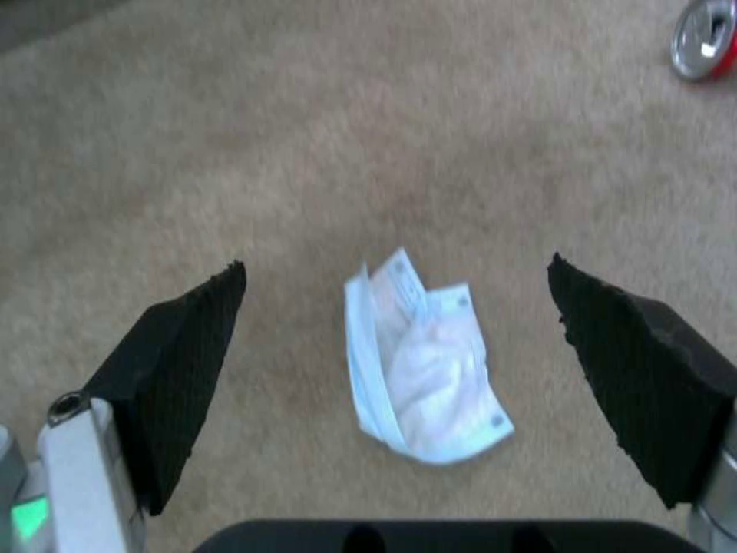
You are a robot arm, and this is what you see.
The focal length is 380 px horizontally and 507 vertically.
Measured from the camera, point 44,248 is 0.343 metres away.
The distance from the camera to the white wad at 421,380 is 0.234 metres.
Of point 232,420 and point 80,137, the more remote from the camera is point 80,137.
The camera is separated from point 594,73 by 0.351 metres.
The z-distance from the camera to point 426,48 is 0.394 metres.
